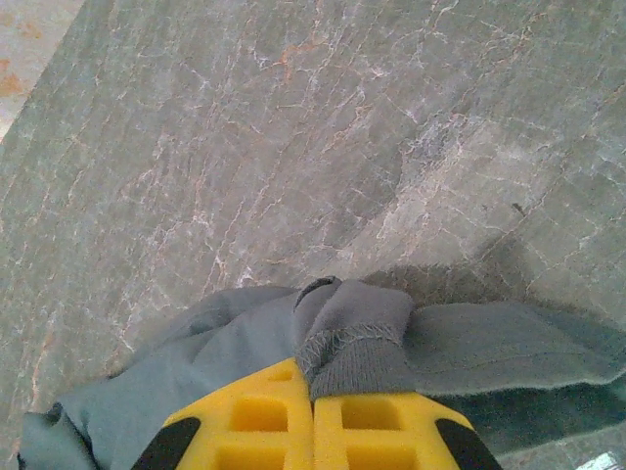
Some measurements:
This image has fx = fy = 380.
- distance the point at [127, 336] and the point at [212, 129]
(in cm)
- 21.2 centimetres
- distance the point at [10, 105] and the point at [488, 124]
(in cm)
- 52.7 centimetres
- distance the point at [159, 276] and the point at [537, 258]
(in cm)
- 30.3 centimetres
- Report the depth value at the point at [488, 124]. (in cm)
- 23.8 centimetres
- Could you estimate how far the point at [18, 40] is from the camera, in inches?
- 16.2 inches
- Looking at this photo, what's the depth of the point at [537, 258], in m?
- 0.223 metres
